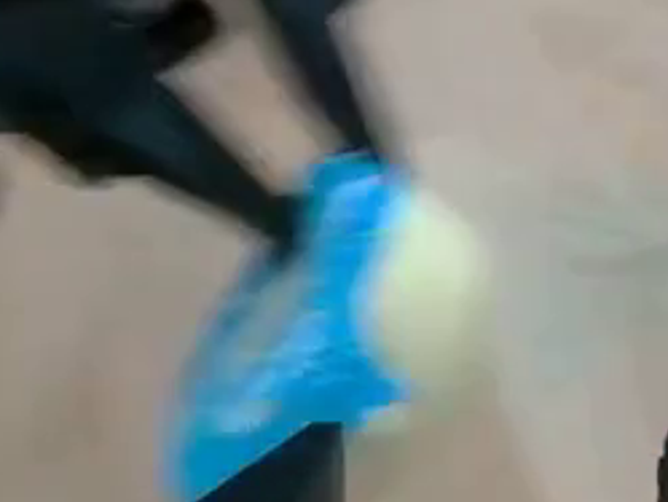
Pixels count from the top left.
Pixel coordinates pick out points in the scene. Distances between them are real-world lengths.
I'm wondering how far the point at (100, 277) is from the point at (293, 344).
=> 24.4 cm
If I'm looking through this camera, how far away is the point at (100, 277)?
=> 36.1 cm
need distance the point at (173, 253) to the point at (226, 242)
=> 2.2 cm
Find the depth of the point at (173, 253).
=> 36.9 cm
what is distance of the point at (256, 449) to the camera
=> 13.6 cm
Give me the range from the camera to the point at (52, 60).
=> 16.1 cm
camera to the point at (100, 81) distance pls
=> 16.4 cm
